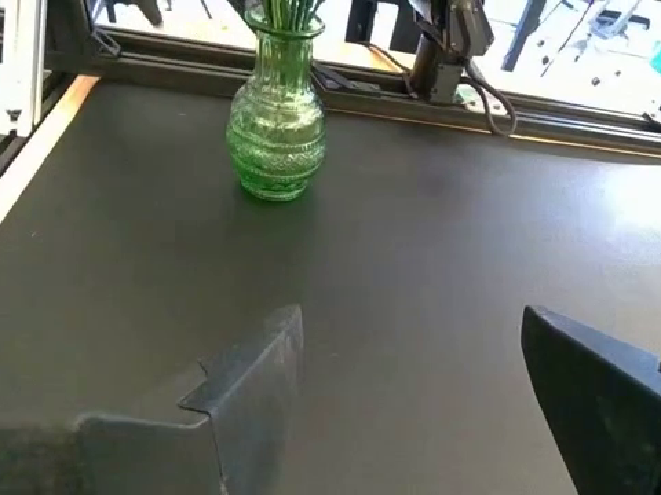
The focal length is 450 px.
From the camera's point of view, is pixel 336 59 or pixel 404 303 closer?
pixel 404 303

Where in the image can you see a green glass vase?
(277, 131)

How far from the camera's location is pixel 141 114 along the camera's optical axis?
1.387ft

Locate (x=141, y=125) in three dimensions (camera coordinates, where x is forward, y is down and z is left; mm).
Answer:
(411, -107, 164)

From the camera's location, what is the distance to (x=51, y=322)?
266 millimetres

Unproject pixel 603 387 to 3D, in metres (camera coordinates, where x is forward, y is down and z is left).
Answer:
(0.069, 0.023, -0.045)

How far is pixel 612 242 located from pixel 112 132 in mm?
456

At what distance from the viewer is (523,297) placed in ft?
1.08

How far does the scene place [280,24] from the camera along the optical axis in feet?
0.91

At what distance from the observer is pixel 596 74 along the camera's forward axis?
2.97 meters

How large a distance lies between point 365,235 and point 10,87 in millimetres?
304

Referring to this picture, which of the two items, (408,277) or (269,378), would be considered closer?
(269,378)

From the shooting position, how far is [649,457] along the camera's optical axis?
0.06m

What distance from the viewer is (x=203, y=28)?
0.53 meters

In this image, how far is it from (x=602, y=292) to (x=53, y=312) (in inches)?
15.19

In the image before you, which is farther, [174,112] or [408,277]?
[174,112]

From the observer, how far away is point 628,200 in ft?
1.48

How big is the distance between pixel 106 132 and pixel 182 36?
171 mm
